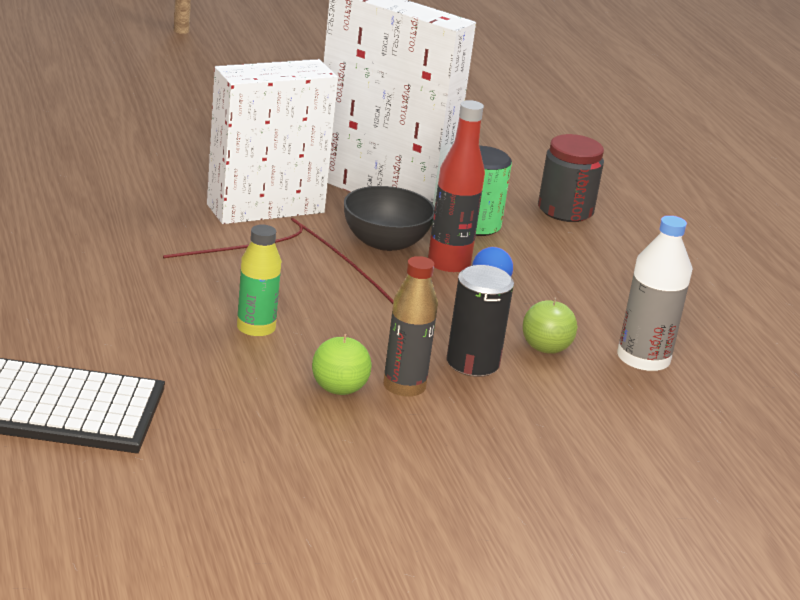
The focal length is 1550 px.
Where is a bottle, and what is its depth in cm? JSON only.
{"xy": [259, 283], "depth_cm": 186.0}
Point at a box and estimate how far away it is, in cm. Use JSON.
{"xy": [270, 140], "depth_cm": 211.1}
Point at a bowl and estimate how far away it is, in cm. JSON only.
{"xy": [388, 212], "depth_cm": 218.6}
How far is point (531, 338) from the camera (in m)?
1.914
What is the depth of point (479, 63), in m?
2.805
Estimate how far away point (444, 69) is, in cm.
211.2
